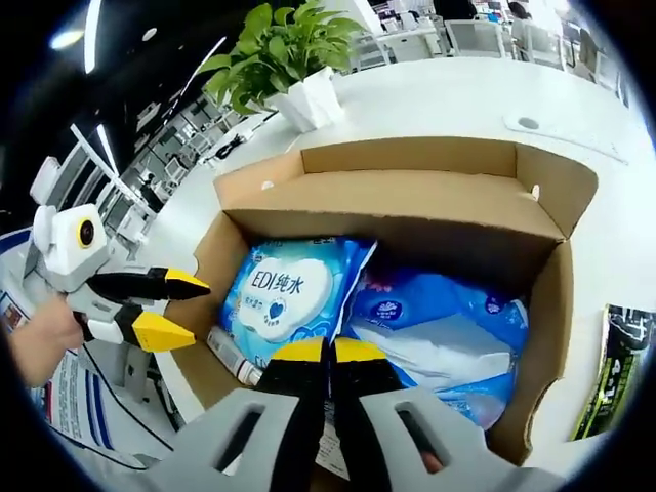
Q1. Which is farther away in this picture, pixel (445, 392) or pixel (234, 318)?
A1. pixel (234, 318)

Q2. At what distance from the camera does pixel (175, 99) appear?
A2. approx. 3824 millimetres

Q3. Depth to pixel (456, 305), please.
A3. approx. 106 millimetres

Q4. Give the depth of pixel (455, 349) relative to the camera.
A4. approx. 93 millimetres

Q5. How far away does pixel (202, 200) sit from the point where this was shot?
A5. approx. 606 millimetres

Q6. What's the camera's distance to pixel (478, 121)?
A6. approx. 243 millimetres

